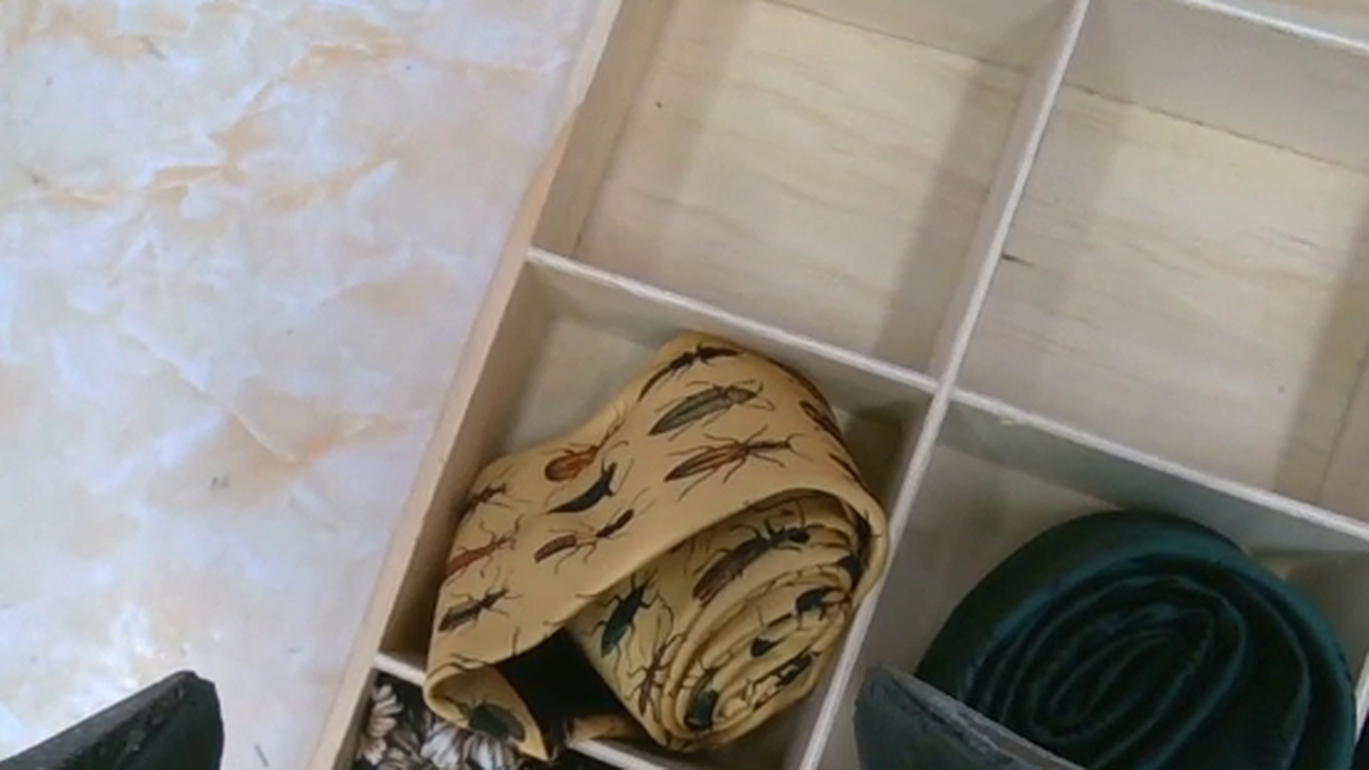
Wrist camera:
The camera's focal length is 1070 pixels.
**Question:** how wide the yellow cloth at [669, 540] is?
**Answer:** 11 centimeters.

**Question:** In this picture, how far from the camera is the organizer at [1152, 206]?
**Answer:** 30 centimeters.

